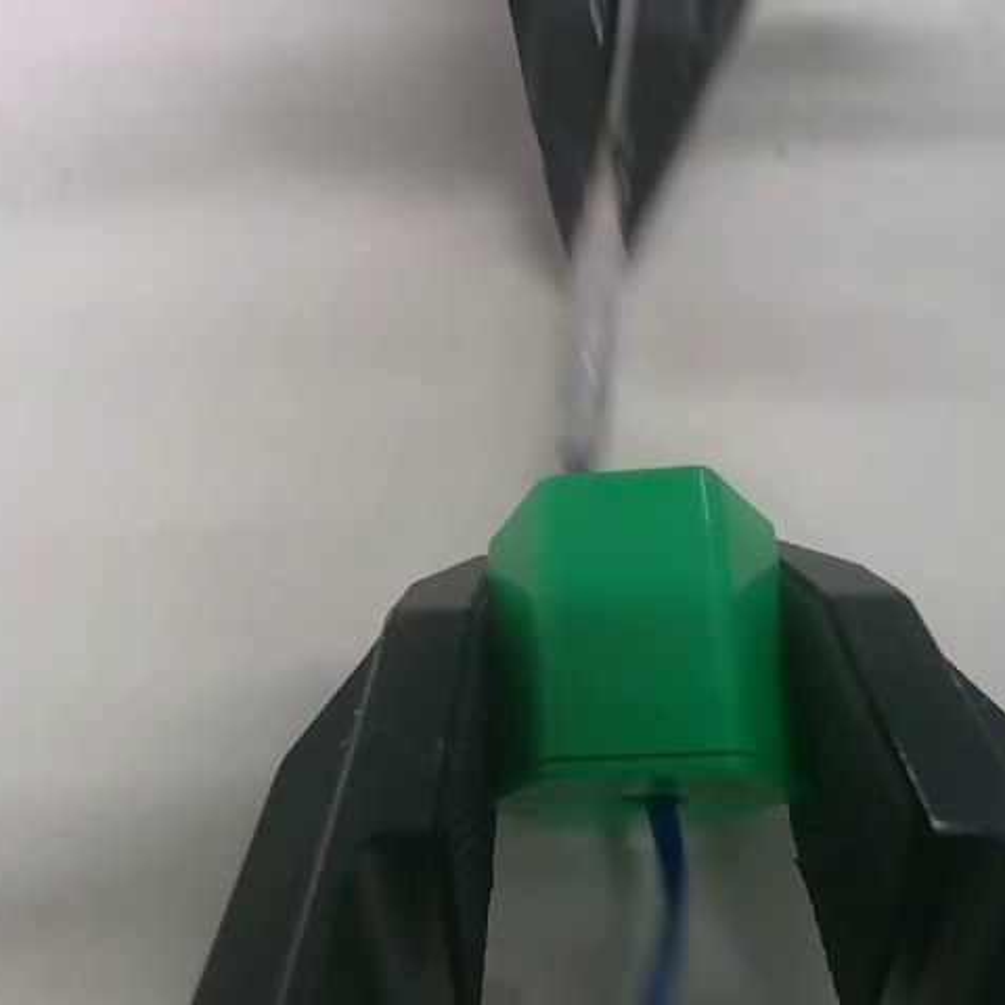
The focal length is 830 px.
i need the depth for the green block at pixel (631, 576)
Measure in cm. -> About 7.6 cm
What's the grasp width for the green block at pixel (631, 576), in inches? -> About 1.0 in
